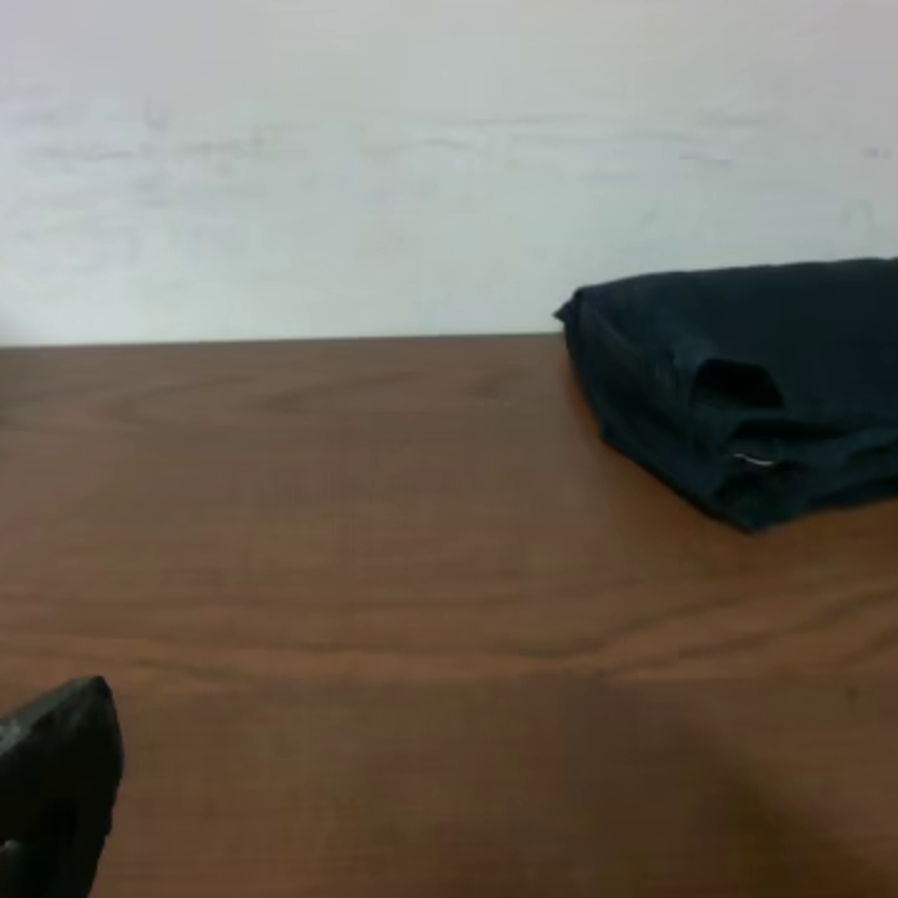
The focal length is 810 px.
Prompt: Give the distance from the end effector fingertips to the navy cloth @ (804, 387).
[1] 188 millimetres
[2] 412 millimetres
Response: [2]

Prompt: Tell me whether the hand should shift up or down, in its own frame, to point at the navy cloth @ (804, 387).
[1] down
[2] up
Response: [1]

